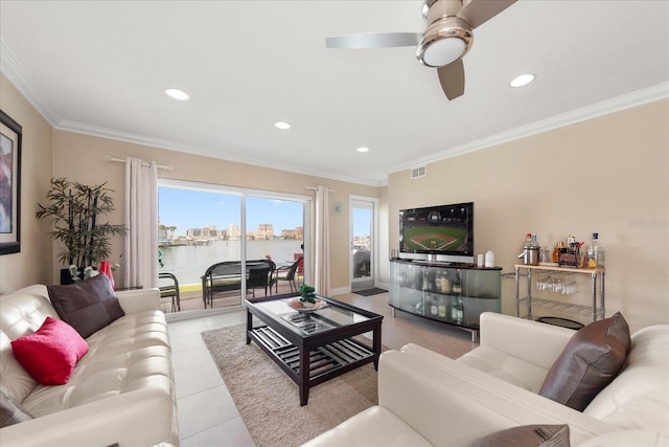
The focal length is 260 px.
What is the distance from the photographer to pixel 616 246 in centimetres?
244

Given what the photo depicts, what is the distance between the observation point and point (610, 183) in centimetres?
246

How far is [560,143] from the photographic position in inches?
109

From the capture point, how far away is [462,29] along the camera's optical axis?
3.83ft

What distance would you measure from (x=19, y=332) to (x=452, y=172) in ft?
14.5

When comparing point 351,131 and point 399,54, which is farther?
point 351,131

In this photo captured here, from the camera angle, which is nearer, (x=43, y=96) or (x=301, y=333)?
(x=301, y=333)

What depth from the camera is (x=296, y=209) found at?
491 cm

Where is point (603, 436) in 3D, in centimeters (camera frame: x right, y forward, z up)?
(61, 58, -48)

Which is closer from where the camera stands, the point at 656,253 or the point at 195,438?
the point at 195,438

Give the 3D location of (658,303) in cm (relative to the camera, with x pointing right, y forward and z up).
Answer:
(283, 224, -70)

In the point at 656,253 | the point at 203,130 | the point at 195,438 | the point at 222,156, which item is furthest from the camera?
the point at 222,156

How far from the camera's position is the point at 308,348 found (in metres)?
1.90

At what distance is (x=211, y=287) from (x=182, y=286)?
0.40 metres

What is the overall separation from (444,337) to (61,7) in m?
4.15

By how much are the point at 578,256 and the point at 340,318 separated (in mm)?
2403

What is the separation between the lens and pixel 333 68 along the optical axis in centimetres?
192

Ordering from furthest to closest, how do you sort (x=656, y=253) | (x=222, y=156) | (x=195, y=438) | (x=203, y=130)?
(x=222, y=156) > (x=203, y=130) > (x=656, y=253) > (x=195, y=438)

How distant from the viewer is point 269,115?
268 cm

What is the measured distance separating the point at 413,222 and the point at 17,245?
419cm

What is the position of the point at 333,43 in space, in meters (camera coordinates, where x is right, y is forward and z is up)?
(0.00, 1.27, 0.90)

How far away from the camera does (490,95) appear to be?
7.55ft

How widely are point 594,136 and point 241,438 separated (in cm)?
396
